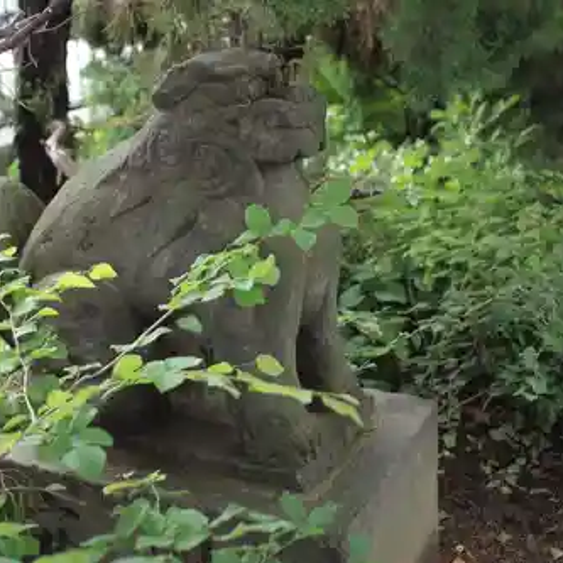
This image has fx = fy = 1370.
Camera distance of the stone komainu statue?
around 2.03 m
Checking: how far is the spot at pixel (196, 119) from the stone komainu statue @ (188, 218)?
around 0.15 m
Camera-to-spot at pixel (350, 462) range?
around 2.17 m
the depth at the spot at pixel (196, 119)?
around 2.00 m
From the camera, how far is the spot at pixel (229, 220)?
around 2.00 m
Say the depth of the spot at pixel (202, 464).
around 2.13 m
